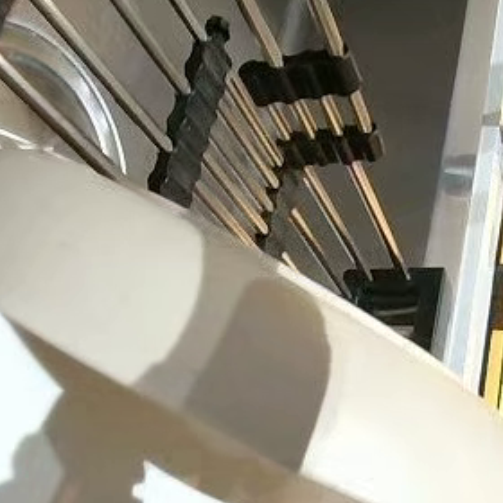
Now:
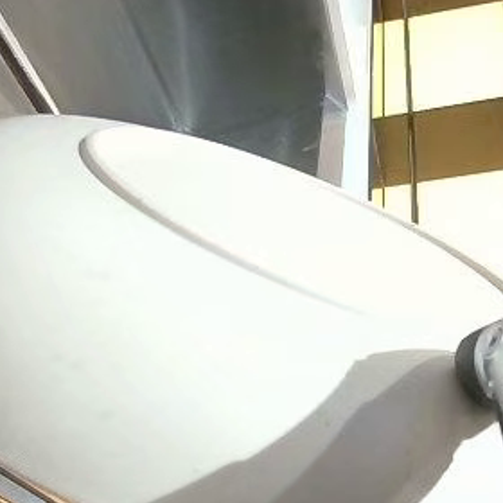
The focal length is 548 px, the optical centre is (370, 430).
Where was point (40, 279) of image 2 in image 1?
out of view
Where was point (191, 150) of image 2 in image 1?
out of view
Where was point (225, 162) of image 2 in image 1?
out of view
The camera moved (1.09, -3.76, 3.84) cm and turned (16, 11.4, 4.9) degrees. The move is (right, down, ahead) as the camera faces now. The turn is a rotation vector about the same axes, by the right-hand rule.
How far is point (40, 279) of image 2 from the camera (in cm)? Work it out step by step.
In image 1: out of view, so can't triangulate
Estimated depth ≈ 8.9 cm
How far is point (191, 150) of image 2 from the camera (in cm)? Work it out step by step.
In image 1: out of view, so can't triangulate
Estimated depth ≈ 16.4 cm
